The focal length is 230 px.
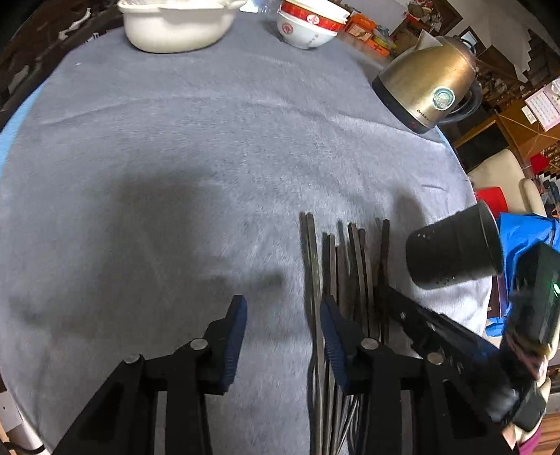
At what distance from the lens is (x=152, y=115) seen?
0.169 m

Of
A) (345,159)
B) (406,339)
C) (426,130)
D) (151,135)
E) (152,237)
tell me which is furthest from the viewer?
(426,130)

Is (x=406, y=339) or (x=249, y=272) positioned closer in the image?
(x=249, y=272)

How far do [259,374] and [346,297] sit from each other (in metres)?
0.093

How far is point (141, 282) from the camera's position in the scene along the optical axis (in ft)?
0.412

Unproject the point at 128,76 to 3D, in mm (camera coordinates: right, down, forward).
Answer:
(-172, -178, 174)

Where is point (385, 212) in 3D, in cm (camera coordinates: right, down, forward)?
(11.7, -1.8, 23.4)

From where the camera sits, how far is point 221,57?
9.23 inches

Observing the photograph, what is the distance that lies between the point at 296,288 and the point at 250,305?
0.038 m

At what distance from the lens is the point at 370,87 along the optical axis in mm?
362

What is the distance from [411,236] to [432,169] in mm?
206

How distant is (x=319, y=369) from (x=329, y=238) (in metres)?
0.108

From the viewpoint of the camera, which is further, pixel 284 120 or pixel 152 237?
pixel 284 120

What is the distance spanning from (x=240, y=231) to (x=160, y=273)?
64mm

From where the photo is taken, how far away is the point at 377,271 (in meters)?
0.200

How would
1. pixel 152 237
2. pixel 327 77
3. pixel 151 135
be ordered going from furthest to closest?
pixel 327 77 > pixel 151 135 > pixel 152 237

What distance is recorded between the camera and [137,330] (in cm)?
11.3

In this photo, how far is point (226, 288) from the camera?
0.146 meters

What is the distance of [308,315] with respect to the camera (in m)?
0.160

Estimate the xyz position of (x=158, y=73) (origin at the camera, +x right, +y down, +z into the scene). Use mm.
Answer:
(-139, -181, 189)

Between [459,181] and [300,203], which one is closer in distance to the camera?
[300,203]

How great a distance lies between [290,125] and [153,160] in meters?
0.141

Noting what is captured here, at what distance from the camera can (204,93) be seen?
20.0 centimetres
